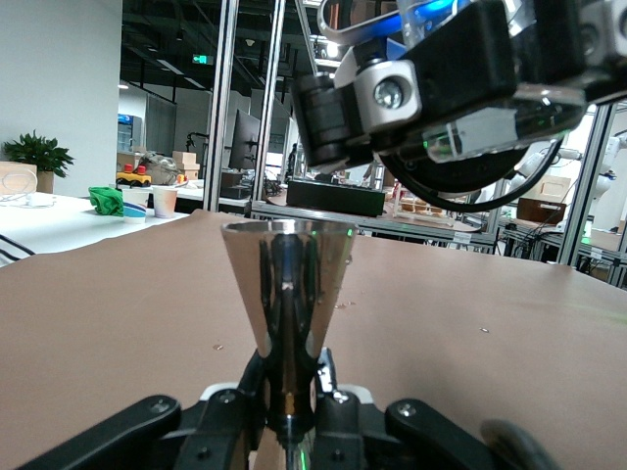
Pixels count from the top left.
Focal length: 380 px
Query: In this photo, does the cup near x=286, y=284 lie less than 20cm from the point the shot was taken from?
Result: yes
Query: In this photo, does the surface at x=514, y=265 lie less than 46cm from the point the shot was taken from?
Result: no
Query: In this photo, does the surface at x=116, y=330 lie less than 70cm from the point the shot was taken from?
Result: yes
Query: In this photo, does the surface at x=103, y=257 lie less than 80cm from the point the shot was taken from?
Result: yes
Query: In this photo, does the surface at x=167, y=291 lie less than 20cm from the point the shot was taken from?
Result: no
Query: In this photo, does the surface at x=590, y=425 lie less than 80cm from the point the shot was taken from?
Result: yes
